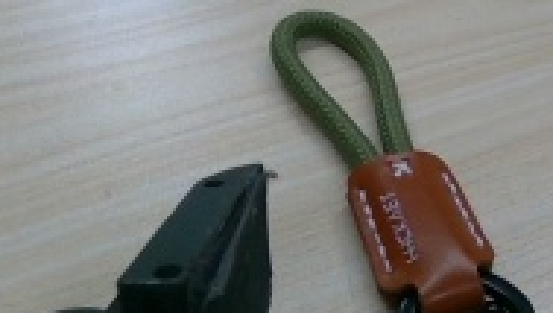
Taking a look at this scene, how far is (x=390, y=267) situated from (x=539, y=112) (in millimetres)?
73

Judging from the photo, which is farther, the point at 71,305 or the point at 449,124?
the point at 449,124

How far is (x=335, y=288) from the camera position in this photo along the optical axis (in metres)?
0.135

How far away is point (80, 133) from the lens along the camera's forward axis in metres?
0.172

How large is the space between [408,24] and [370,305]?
0.101 metres

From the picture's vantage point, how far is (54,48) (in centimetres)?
19.7

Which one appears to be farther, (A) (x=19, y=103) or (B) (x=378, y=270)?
(A) (x=19, y=103)

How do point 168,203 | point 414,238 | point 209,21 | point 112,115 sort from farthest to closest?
point 209,21, point 112,115, point 168,203, point 414,238

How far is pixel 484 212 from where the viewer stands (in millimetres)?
145

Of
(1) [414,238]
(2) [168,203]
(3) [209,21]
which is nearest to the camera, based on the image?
(1) [414,238]

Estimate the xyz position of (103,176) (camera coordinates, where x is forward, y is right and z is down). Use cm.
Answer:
(16.1, -4.0, 0.5)

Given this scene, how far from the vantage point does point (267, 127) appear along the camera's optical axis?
0.169 meters

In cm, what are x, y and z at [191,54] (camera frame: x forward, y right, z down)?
(19.2, -2.4, -3.0)

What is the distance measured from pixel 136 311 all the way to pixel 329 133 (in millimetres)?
99

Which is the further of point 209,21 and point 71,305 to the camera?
point 209,21

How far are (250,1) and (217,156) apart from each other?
68mm

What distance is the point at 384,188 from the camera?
13.8 cm

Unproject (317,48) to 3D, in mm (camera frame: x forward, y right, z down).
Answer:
(191, 13, -32)

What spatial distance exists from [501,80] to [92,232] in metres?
0.115

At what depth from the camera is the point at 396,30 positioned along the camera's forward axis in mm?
196

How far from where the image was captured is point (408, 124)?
167mm

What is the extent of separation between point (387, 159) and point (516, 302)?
0.043 meters

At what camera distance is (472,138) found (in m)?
0.162
